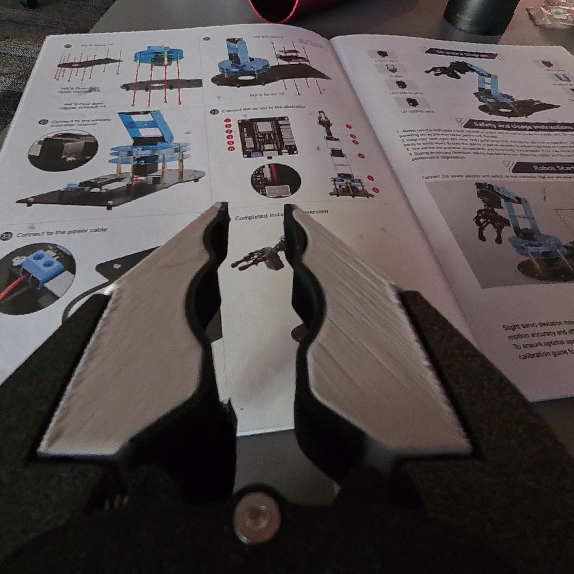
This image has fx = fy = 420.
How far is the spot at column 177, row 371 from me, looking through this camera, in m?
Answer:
0.076 metres
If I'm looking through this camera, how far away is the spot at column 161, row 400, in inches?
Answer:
2.8 inches
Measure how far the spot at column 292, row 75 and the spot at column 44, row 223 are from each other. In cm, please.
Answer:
17.8 centimetres
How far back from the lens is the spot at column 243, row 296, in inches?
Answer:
6.7 inches
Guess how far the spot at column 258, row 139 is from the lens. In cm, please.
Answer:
22.4 centimetres
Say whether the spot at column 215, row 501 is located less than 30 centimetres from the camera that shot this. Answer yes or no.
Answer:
Yes
